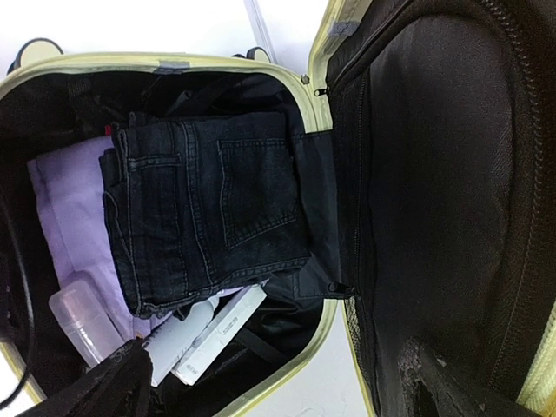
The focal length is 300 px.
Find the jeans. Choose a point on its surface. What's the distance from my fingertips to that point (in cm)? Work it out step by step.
Where the fingertips would meet: at (273, 358), depth ≈ 9.4 cm
Jeans: at (203, 216), depth ≈ 30.9 cm
Ahead = object depth - fingertip depth = 30.9 - 9.4 = 21.5 cm
Right of the fingertips ≈ -7.2 cm
Down from the fingertips ≈ -4.4 cm
Straight-line distance = sqrt(ahead^2 + right^2 + down^2) = sqrt(21.5^2 + (-7.2)^2 + (-4.4)^2) = 23.1 cm
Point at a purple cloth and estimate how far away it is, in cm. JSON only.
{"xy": [66, 178], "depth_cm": 24.1}
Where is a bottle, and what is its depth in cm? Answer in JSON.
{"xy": [76, 307], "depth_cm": 23.9}
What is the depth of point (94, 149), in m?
0.249
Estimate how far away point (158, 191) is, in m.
0.269
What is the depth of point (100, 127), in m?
0.268
